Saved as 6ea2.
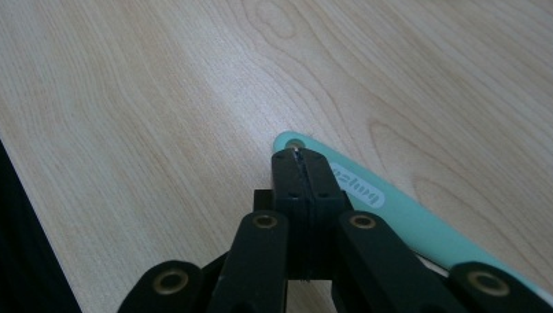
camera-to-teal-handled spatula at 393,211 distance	9.4 cm
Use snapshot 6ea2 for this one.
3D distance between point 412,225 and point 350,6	10.4 cm
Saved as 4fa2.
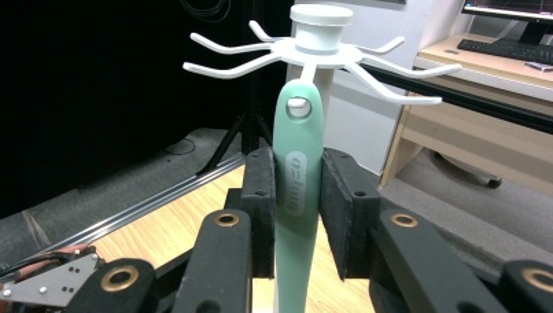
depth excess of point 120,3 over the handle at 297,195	103.0 cm
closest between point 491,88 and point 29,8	Point 29,8
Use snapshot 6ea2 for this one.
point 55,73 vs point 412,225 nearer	Point 412,225
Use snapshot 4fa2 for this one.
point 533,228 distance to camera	139.2 cm
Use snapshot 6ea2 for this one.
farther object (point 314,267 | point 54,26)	Point 54,26
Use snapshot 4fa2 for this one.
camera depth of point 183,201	63.2 cm
